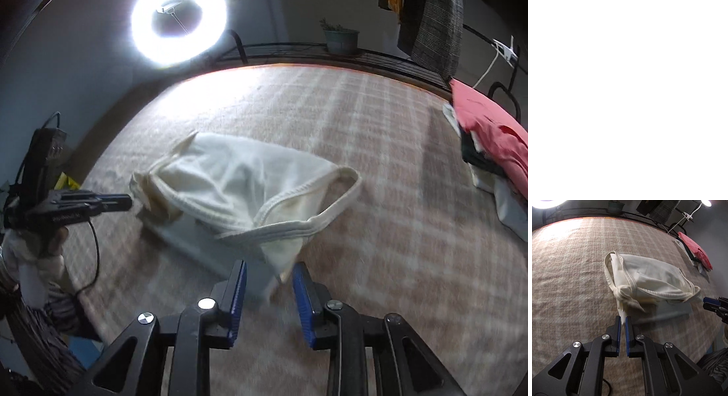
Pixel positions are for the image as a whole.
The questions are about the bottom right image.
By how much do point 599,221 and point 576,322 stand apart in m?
0.377

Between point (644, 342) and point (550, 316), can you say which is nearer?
point (644, 342)

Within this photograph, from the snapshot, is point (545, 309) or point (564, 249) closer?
point (545, 309)

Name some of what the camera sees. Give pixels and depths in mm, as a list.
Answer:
- plaid blanket (562, 275): 144 mm

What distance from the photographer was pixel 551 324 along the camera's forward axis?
10.9cm

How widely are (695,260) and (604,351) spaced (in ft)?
1.636

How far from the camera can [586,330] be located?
0.129 m

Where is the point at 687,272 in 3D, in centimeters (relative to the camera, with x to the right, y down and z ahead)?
(23.8, -10.4, 31.4)

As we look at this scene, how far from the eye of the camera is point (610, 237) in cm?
23.5

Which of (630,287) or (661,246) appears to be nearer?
(630,287)

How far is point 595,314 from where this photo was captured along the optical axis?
14.3 cm

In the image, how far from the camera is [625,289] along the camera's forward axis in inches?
5.94

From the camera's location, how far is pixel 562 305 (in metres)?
0.127

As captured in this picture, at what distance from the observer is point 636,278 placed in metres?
0.169

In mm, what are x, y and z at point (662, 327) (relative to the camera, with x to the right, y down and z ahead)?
(68, 61, 178)

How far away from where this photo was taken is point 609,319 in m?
0.149

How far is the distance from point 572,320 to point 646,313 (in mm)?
136

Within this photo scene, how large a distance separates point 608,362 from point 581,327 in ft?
0.235
